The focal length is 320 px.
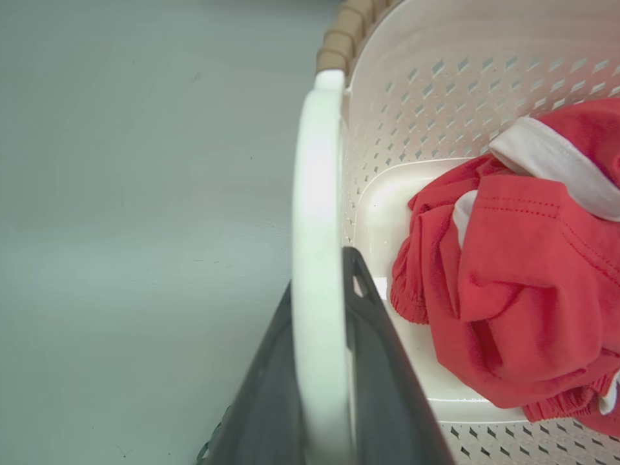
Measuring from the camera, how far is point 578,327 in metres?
0.125

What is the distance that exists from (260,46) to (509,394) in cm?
45.7

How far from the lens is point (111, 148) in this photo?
1.318 feet

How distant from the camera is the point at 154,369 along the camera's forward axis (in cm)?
32.2

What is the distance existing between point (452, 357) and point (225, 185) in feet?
1.059

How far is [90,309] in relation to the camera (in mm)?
354

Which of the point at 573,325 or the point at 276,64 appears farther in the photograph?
the point at 276,64

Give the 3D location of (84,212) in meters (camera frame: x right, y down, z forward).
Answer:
(-0.273, -0.024, 0.391)

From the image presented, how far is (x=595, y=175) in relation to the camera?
149 millimetres

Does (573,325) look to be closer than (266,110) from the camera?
Yes

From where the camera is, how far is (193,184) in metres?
0.398

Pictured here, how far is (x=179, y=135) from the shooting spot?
1.333 feet

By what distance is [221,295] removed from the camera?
1.090 feet

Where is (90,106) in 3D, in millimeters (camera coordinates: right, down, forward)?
(-275, -158, 407)

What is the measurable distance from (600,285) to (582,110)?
0.090 metres

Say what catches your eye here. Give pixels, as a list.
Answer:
- white side handle (318, 181)

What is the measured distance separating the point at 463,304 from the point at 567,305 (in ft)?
0.139
